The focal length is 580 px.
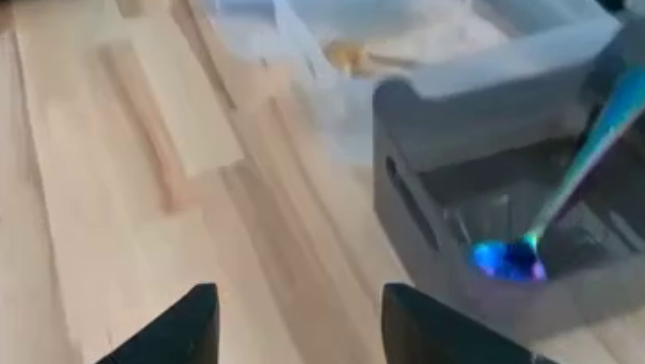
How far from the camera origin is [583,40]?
0.362 meters

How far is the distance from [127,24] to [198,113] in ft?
0.456

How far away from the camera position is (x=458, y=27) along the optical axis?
48.7cm

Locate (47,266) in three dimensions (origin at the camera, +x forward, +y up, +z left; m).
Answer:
(0.327, -0.051, 0.165)

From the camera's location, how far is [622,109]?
36.7 cm

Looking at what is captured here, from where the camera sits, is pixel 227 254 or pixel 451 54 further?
pixel 451 54

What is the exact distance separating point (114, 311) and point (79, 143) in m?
0.144

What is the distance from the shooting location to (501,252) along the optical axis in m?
0.322

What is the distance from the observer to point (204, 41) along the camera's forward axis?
47.7cm

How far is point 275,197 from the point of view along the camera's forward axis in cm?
36.9

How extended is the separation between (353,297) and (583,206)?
6.01 inches

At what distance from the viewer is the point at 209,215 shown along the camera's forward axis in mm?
357

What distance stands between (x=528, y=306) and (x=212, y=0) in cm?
38.8

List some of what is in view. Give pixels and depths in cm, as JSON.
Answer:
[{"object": "iridescent spoon", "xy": [596, 145], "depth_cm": 35.9}]

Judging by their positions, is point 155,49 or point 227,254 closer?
point 227,254

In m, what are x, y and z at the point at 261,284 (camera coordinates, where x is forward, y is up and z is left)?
(0.326, -0.058, 0.036)

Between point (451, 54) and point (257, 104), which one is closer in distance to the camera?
point (257, 104)

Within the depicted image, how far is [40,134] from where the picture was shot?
40.1cm
